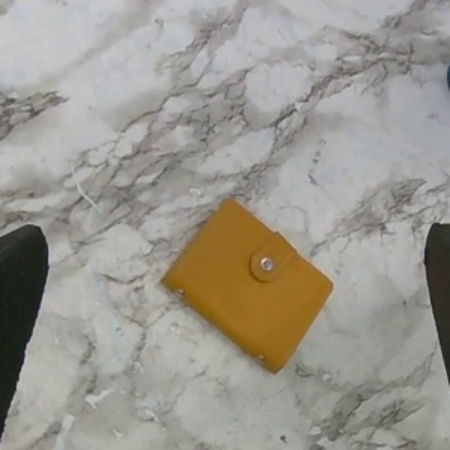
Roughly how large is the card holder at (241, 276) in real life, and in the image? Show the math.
Physical size ≈ 10.4 cm
Edges: (193, 238), (307, 329)
Size in the image = √((307 - 193)² + (329 - 238)²) = 146 px
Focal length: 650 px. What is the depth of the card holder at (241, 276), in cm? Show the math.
Depth = focal length × physical size / size in the image = 650 × 10.4 / 146 = 46.3 cm
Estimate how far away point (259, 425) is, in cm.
44.6
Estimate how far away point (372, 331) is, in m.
0.502
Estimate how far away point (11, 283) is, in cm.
12.7
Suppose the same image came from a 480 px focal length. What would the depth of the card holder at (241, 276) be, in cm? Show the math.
Depth = focal length × physical size / size in the image = 480 × 10.4 / 146 = 34.2 cm
